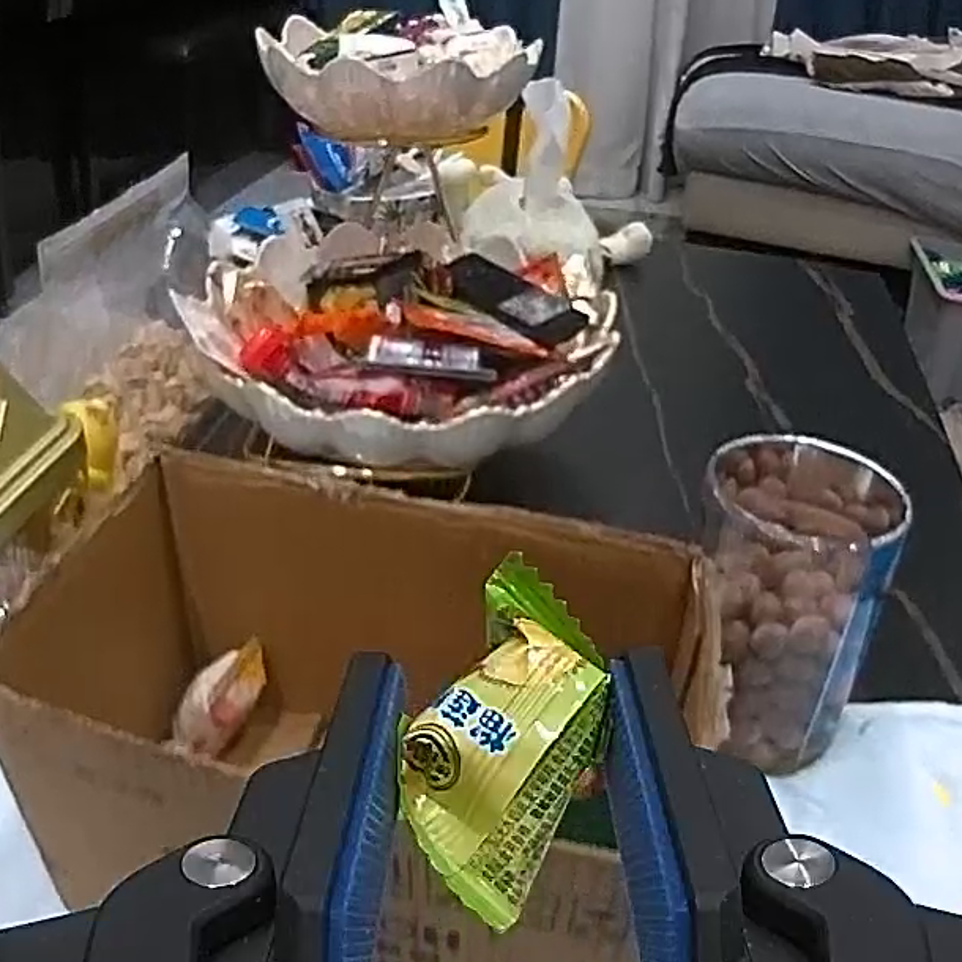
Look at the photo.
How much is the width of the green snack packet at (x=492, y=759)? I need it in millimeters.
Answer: 20 millimeters
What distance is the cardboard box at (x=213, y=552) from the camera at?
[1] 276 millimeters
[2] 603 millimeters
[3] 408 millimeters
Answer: 3
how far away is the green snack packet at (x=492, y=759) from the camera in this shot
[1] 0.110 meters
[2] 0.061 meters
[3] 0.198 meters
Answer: 1
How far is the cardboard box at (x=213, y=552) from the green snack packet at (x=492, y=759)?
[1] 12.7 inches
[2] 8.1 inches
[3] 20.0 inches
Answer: 1
